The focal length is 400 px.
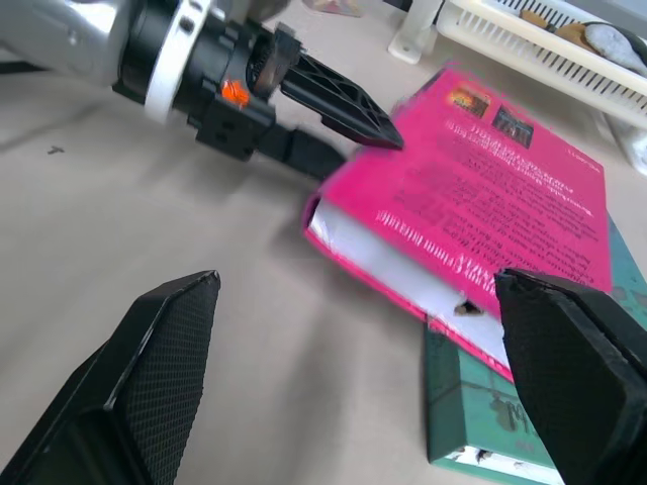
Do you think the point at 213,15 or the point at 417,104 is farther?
the point at 417,104

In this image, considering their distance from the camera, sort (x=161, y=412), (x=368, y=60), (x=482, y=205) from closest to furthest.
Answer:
(x=161, y=412) < (x=482, y=205) < (x=368, y=60)

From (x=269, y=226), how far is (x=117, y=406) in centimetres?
18.9

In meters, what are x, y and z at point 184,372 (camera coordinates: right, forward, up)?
(-0.026, 0.078, -0.026)

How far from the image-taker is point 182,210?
231mm

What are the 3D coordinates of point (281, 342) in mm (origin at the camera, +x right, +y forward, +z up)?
(-17, 197, -49)

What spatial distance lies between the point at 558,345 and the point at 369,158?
0.166 m

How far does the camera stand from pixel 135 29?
0.575 feet

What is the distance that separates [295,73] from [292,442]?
172mm

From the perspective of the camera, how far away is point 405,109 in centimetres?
27.4

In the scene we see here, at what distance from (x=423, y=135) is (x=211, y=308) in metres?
0.203

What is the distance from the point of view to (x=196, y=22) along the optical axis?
0.172 m

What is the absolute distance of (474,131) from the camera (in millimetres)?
281

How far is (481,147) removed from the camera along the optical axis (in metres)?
0.270

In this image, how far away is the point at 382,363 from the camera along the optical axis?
0.207 meters

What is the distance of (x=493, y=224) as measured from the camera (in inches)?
8.64

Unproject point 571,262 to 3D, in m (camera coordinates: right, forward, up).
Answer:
(0.141, 0.220, -0.011)

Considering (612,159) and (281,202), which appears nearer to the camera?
(281,202)

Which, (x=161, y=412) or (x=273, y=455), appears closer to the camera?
(x=161, y=412)

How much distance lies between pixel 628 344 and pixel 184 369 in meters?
0.077

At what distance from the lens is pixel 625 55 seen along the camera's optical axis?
48.0 centimetres

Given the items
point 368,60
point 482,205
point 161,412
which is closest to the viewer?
point 161,412

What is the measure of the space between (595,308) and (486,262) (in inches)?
5.27
